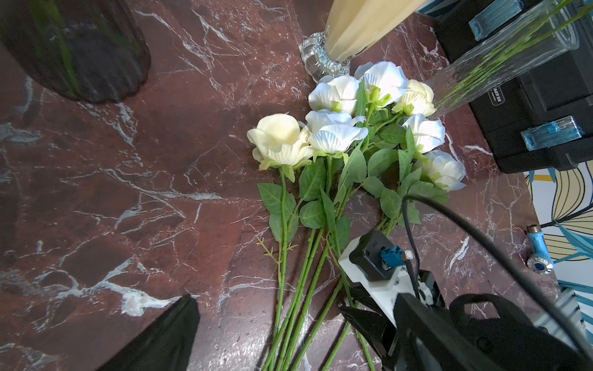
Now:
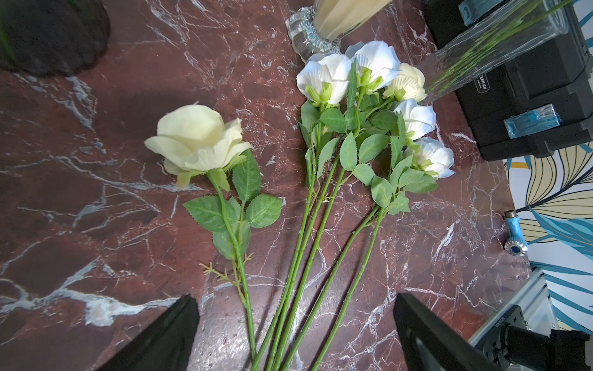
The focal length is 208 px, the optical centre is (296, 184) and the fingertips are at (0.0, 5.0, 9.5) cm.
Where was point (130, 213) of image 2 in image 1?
[161, 218]
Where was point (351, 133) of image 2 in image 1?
[360, 147]
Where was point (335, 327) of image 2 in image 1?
[343, 334]
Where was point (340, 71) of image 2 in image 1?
[348, 91]
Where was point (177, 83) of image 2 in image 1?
[202, 105]
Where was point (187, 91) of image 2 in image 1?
[210, 111]
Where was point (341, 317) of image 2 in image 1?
[349, 325]
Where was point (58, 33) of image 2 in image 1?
[112, 68]
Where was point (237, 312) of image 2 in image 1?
[250, 313]
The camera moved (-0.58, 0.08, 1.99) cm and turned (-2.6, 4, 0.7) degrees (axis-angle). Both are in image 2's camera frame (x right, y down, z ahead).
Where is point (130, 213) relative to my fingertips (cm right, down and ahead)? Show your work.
Match in image 1: (161, 218)
Lens distortion: small, but non-square pixels can throw off triangulation
Estimated depth ≈ 19.4 cm
Right of the camera ≈ -15.5 cm
Down from the camera ≈ 2.5 cm
From the fingertips = (right, down, depth) - fingertips = (-15.5, 2.5, 19.4) - (0.0, 5.0, 9.5) = (-15.5, -2.5, 9.9) cm
Is that point where the fingertips would close? no
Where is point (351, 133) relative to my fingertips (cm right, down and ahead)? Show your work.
Match in image 1: (360, 147)
Lens distortion: small
Without the rotation = (360, 147) rotated by (2.6, -4, -0.7) degrees = (344, 137)
Disparity in x = 344 - 351 = -7 px, too small to triangulate
Estimated depth ≈ 28.4 cm
Right of the camera ≈ 7.6 cm
Down from the camera ≈ -6.5 cm
From the fingertips = (right, down, depth) - fingertips = (7.6, -6.5, 28.4) - (0.0, 5.0, 9.5) = (7.6, -11.5, 18.9) cm
Is that point where the fingertips would close? no
